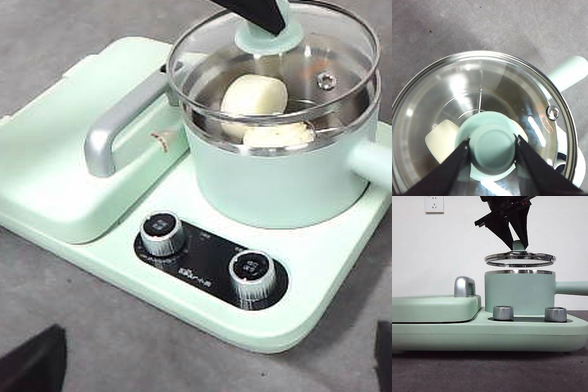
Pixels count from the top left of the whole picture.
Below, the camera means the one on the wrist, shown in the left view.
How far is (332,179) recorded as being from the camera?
421mm

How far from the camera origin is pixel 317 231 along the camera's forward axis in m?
0.446

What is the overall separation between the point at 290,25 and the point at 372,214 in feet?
0.529

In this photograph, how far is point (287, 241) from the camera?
1.456 ft

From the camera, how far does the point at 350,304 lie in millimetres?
457

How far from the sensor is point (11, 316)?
19.82 inches

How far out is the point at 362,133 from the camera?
1.346 ft

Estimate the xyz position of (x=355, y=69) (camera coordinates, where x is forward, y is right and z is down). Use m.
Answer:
(0.435, 0.122, -0.097)

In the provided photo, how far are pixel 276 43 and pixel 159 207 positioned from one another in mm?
166

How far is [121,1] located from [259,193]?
0.595 metres

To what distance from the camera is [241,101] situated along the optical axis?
462mm

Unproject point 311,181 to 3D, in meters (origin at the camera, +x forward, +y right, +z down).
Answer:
(0.418, 0.085, -0.010)

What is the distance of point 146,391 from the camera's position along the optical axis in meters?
0.433

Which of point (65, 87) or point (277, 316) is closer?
point (277, 316)

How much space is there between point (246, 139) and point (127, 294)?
184 millimetres

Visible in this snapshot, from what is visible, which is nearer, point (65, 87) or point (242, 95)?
point (242, 95)

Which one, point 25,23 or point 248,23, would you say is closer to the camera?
point 248,23
